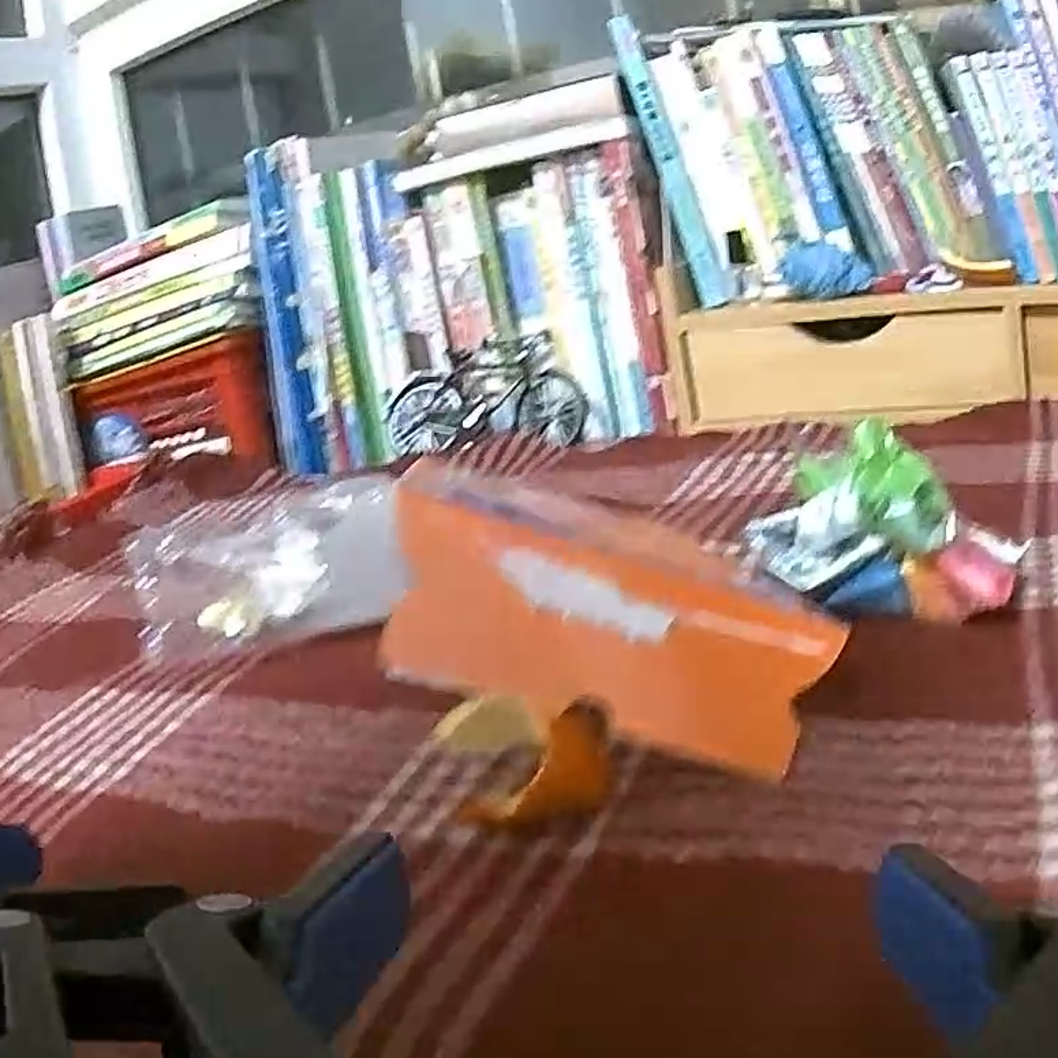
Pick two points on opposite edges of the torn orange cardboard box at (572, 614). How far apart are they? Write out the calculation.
Physical size ≈ 12.3 cm
Endpoints: (403, 564), (813, 685)
Size in pixels = √((813 - 403)² + (685 - 564)²) = 427 px
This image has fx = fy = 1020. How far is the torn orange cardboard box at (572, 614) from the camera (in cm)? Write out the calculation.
Distance from the camera = focal length · physical size / size in pixels = 1020 · 12.3 / 427 = 29.4 cm
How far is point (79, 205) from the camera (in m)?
1.030
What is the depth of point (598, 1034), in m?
0.210
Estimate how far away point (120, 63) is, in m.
0.981
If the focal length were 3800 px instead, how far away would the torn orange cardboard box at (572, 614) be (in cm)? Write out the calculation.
Distance from the camera = focal length · physical size / size in pixels = 3800 · 12.3 / 427 = 109.5 cm
